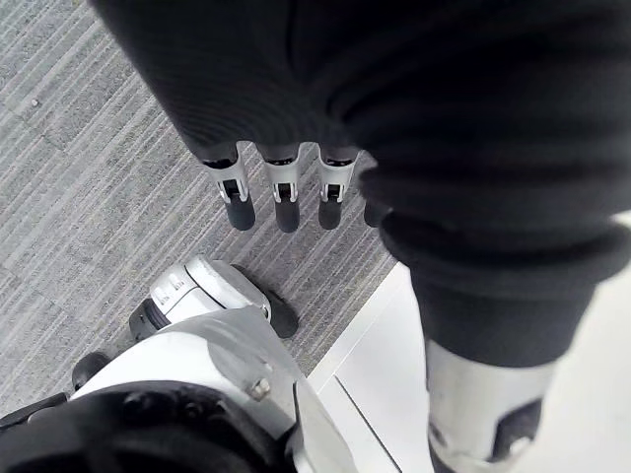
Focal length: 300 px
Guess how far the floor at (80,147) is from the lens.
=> Around 49.8 cm.
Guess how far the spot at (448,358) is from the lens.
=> Around 7.3 cm.
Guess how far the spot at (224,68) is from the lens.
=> Around 6.6 cm.
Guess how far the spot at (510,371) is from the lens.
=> Around 6.8 cm.
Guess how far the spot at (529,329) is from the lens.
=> Around 6.3 cm.
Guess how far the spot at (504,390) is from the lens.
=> Around 7.1 cm.
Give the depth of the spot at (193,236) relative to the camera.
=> Around 52.9 cm.
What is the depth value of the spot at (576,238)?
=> Around 5.5 cm.
